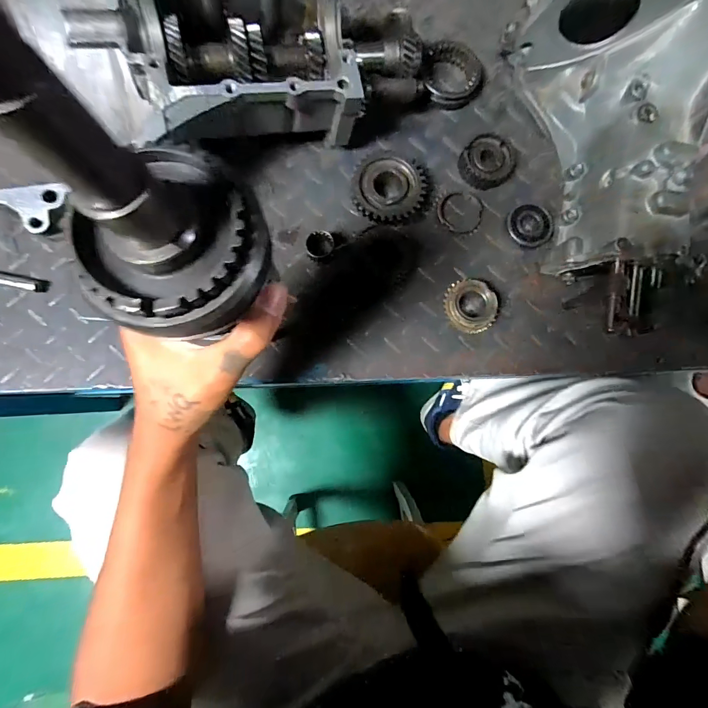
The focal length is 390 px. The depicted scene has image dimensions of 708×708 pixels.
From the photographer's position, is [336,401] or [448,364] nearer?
[448,364]

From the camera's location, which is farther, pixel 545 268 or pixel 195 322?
pixel 545 268

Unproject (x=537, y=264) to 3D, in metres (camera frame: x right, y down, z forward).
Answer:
(0.201, -0.098, 0.421)

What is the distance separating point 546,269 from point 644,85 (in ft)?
0.60

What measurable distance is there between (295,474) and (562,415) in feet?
2.58

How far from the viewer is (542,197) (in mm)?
430

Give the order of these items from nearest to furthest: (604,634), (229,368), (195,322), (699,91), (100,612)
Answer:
(195,322) → (229,368) → (100,612) → (699,91) → (604,634)

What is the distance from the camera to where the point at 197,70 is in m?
0.35

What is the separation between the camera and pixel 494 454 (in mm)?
580

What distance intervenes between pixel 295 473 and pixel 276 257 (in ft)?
2.57

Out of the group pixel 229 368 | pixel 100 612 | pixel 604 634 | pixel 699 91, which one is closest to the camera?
pixel 229 368

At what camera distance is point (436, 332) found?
414 mm

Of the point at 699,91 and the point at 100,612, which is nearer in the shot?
the point at 100,612

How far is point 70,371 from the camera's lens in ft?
1.26

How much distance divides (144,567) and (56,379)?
226 mm

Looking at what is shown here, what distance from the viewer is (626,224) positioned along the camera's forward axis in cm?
36.2

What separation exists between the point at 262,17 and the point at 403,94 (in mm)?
151

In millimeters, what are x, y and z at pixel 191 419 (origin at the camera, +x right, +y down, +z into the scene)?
(-100, 40, 238)

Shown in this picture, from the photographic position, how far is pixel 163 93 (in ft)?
0.99

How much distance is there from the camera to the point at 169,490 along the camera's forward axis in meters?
0.26

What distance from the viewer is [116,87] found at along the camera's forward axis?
401 mm

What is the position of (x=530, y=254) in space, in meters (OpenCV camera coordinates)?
(0.193, -0.109, 0.423)

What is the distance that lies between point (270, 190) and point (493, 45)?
1.047 ft
